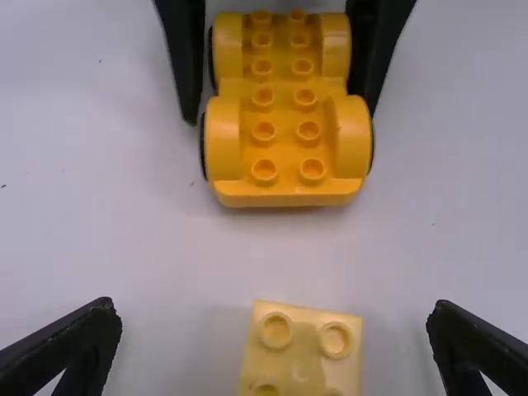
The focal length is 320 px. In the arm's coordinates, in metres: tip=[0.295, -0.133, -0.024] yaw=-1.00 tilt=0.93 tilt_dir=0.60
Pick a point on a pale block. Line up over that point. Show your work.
Pale block: pixel (301, 351)
Where the gripper would land: (272, 318)
Error right in the picture ≈ 0.008 m
Error up in the picture ≈ -0.010 m
Picture right, in the arm's axes = (cos(yaw), sin(yaw)) = (cos(-1.00), sin(-1.00)) = (0.540, -0.841)
Picture up, in the arm's axes = (-sin(yaw), cos(yaw)) = (0.841, 0.540)
Move = error right × picture right + error up × picture up = 0.008 × (0.540, -0.841) + (-0.010) × (0.841, 0.540) = (-0.004, -0.012) m
Goal = tip + move = (0.295, -0.133) + (-0.004, -0.012) = (0.291, -0.145) m
Length of the move = √((-0.004)² + (-0.012)²) = 0.013 m
Lined up before the move (within 0.02 m)? 0.013 < 0.02, so yes
